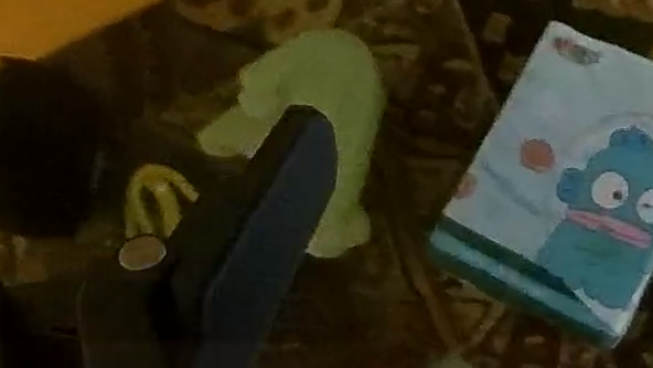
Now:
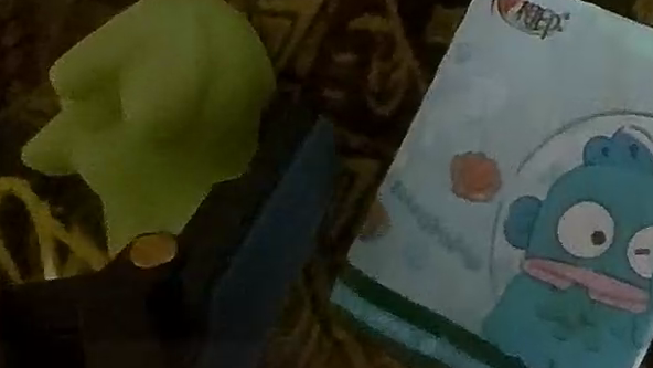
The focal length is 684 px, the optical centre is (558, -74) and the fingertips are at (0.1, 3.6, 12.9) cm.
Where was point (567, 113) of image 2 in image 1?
[599, 114]
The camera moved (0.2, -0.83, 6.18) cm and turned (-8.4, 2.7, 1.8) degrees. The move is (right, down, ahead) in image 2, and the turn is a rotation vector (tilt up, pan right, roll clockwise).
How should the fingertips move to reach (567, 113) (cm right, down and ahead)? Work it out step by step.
In image 1: (599, 114)
Lens distortion: small
Without the rotation = (599, 114) rotated by (8.4, -2.7, -1.8) degrees = (570, 9)
Disparity in y = 9 - 113 = -104 px
Pixels from centre = 9 - (-74) = 83 px
Depth = (focal length * move down - pixels from centre * move ahead) / disparity = (684 * (-0.83) - 83 * 6.18) / (-104) = (-567.72 - 512.94) / (-104) = -1080.66 / (-104) = 10.4 cm
Right of the camera = (x - centre x) * depth / focal length = (567 - 558) * 10.4 / 684 = 0.1 cm
Down from the camera = (y - centre y) * depth / focal length = (113 - (-74)) * 10.4 / 684 = 2.8 cm
From the fingertips = (right, down, depth) - fingertips = (0.1, 2.8, 10.4) - (0.1, 3.6, 12.9) = (0.0, -0.8, -2.5) cm
Between the fingers? maybe
